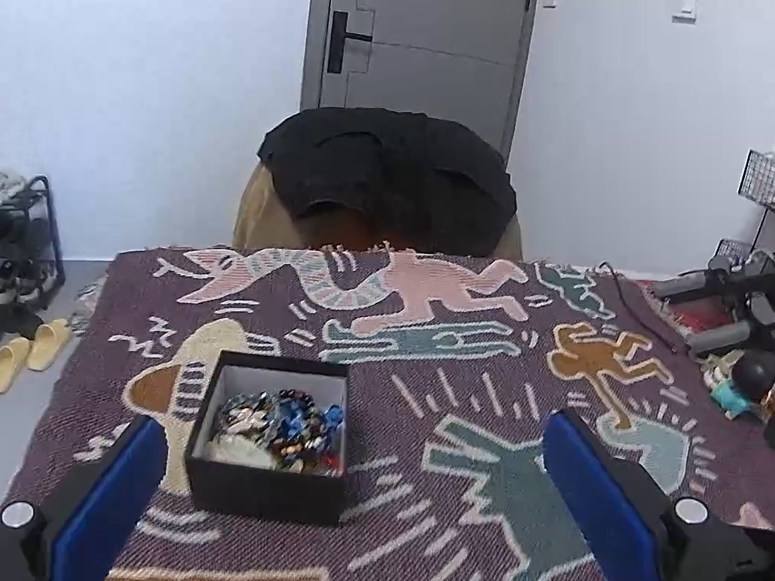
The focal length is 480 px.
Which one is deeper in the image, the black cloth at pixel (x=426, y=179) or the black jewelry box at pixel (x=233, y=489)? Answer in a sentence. Comparing how far the black jewelry box at pixel (x=233, y=489) and the black cloth at pixel (x=426, y=179) are from the camera, the farther is the black cloth.
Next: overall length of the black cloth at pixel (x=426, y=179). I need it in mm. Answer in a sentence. The estimate for the length of the black cloth at pixel (x=426, y=179) is 480mm.
